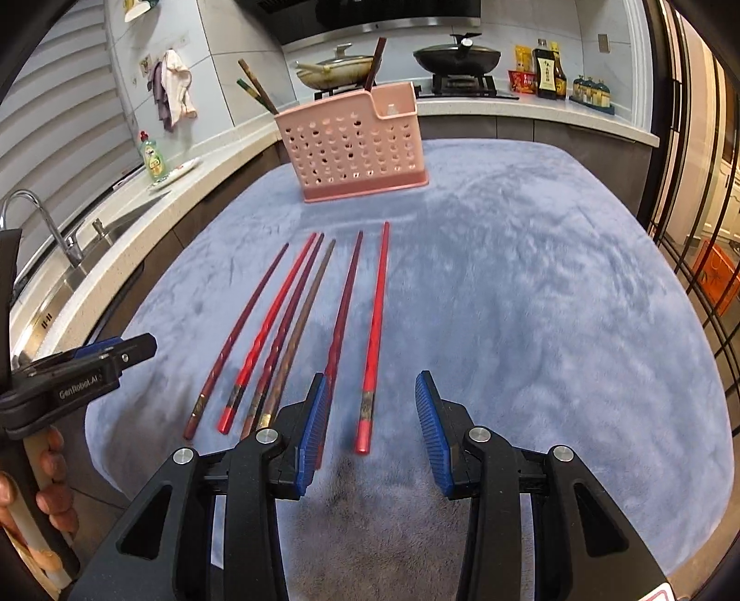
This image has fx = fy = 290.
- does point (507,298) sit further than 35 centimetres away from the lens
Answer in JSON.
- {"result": false}
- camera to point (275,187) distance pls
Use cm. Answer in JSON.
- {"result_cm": 49.6}
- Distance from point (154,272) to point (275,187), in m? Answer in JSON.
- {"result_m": 0.284}
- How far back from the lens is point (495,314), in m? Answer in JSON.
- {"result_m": 0.197}
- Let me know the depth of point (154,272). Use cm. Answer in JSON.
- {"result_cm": 41.2}
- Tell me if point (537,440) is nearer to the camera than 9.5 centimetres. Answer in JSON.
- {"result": false}
